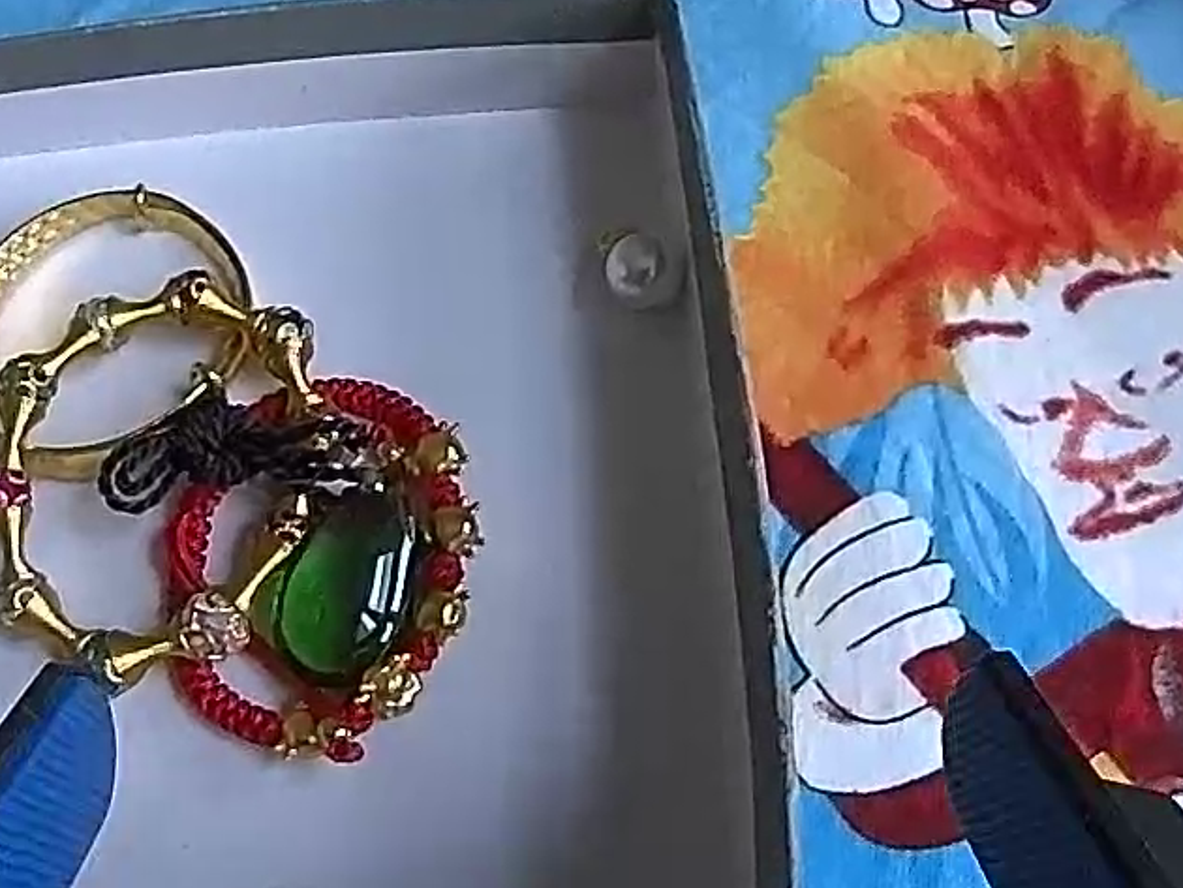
Does the green stone exceed the width that fits between gripper fingers opened to 1 centimeter?
yes
Work out the camera-relative left/right, up/down and forward/back move that takes the green stone near (340, 603) to the spot where the jewelry tray near (425, 169) is. (Unit: centimetres)
right 0.8 centimeters; up 7.5 centimeters; forward 5.6 centimeters
